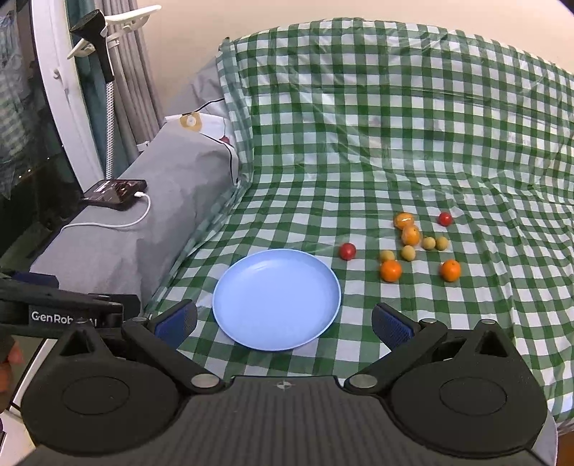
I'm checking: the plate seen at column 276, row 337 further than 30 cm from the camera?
yes
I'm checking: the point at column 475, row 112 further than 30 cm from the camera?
yes
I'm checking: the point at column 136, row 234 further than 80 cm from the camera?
no
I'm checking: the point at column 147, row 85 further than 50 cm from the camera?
yes
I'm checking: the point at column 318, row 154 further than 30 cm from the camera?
yes
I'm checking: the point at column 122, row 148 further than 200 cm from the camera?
no
